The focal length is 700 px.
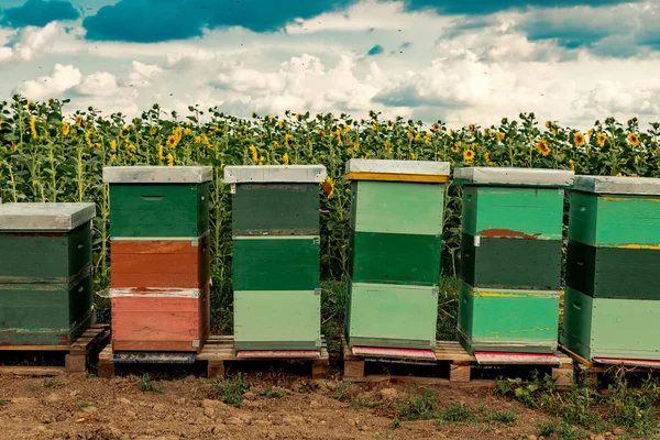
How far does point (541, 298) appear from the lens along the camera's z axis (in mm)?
5570

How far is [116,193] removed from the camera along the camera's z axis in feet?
17.6

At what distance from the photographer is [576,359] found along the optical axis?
5.81 metres

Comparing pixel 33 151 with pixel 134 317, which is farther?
pixel 33 151

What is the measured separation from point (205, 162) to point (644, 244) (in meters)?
4.62

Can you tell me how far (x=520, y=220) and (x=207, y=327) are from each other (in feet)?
9.10

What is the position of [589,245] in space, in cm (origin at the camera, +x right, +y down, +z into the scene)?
(206, 21, 560)

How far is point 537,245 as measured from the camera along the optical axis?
5496mm

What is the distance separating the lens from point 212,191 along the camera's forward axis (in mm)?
7625

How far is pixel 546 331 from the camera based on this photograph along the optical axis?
564 centimetres

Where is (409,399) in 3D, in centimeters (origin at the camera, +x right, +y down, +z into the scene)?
(59, 134, 523)

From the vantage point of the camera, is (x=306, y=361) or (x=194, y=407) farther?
(x=306, y=361)

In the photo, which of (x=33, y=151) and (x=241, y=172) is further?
(x=33, y=151)

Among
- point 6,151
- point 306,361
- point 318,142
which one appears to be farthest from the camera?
point 318,142

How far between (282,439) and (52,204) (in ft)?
10.6

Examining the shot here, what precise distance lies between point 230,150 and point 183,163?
97cm

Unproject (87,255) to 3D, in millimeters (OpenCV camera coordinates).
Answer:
(-2118, 312, 6145)

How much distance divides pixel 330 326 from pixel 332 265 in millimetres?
2178

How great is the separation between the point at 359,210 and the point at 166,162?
164 inches

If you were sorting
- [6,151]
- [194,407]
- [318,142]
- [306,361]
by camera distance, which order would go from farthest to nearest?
[318,142], [6,151], [306,361], [194,407]

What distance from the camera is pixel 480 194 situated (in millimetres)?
5391

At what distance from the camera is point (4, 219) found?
5488 millimetres

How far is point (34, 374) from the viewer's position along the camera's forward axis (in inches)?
227
